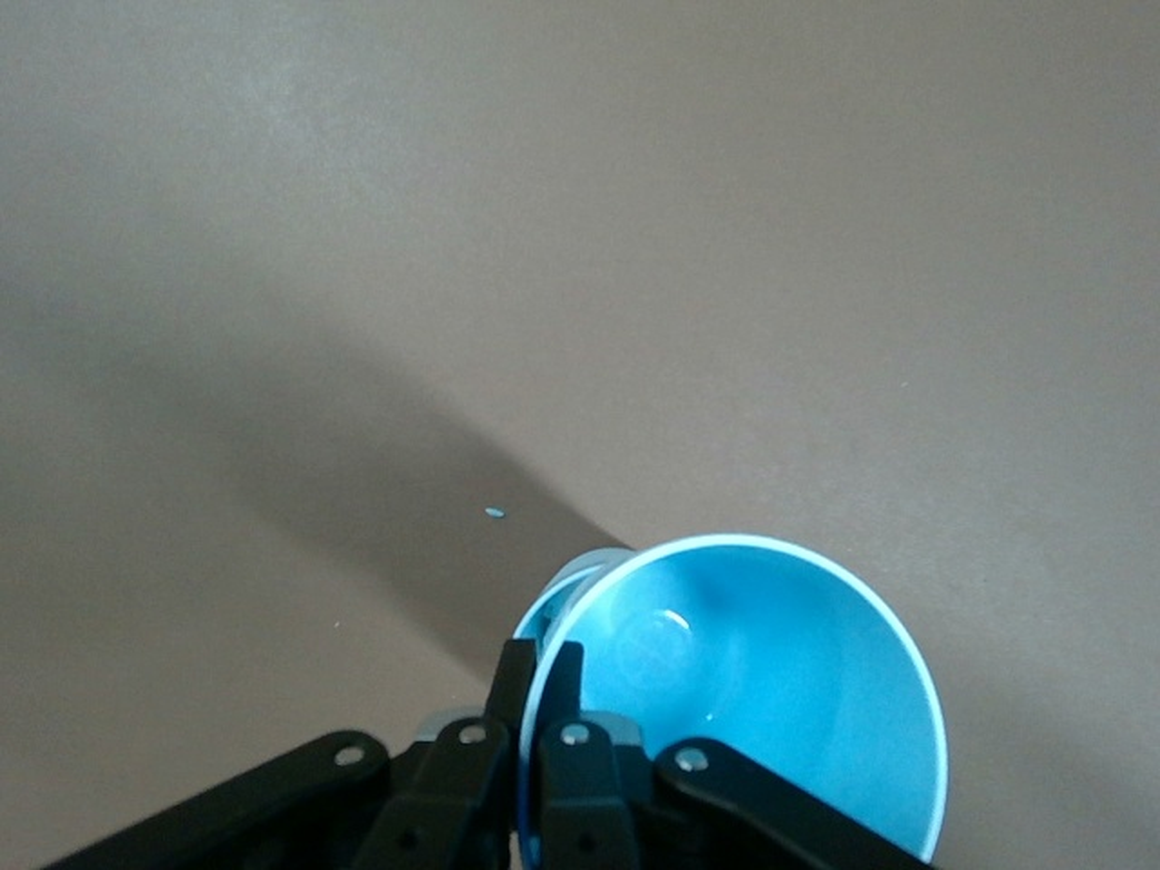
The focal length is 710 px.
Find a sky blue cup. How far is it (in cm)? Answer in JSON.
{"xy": [747, 642], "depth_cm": 19.4}
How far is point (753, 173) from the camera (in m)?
0.287
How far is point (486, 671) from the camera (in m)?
0.289
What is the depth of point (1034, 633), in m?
0.295
